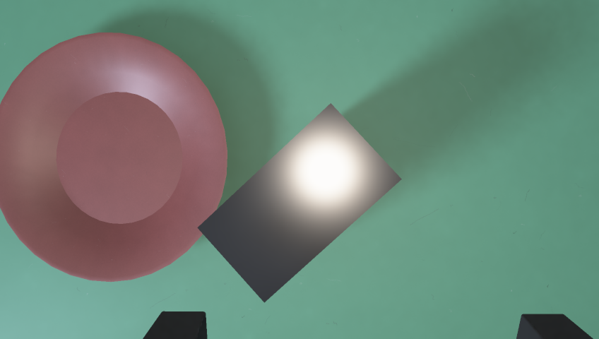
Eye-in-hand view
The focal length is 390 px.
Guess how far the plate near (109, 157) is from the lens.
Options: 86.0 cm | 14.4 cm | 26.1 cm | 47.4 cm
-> 26.1 cm
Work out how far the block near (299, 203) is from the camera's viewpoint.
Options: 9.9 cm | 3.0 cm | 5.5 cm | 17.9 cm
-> 17.9 cm
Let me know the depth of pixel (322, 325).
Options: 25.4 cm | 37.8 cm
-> 25.4 cm
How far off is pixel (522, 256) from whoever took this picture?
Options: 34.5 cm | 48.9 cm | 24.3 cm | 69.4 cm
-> 24.3 cm
